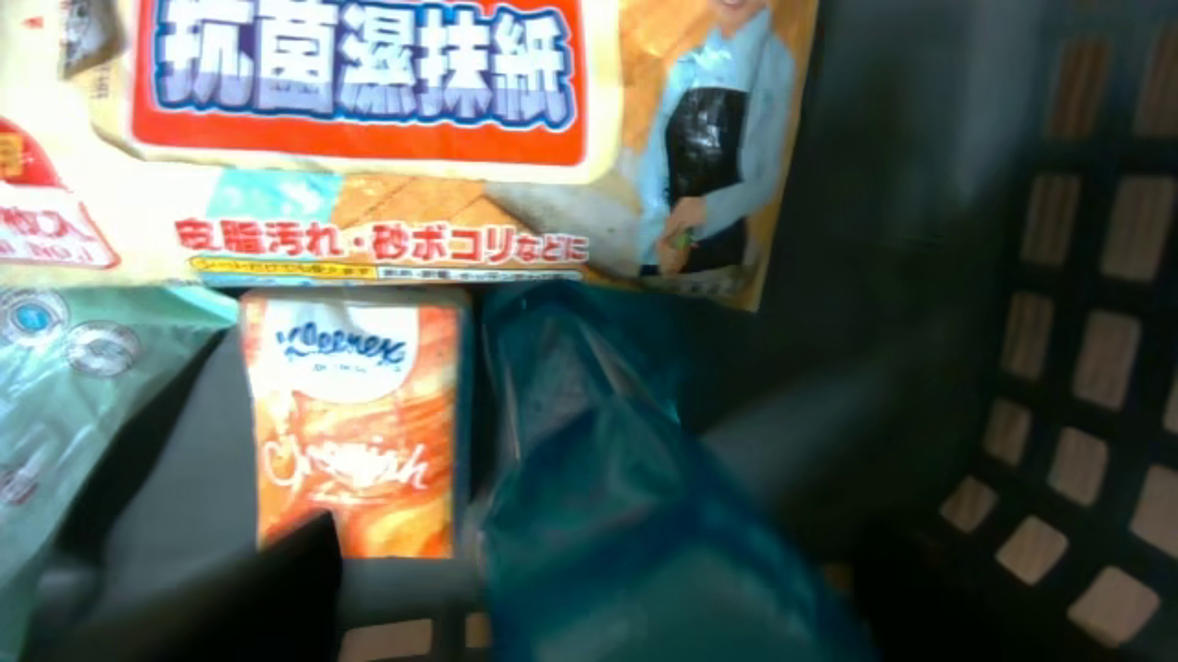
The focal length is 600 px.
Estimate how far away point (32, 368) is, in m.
0.14
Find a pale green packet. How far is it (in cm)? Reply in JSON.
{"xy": [96, 342], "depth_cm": 14.0}
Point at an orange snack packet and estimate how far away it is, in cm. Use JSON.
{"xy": [354, 355], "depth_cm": 14.9}
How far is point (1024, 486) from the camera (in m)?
0.19
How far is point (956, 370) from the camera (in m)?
0.20
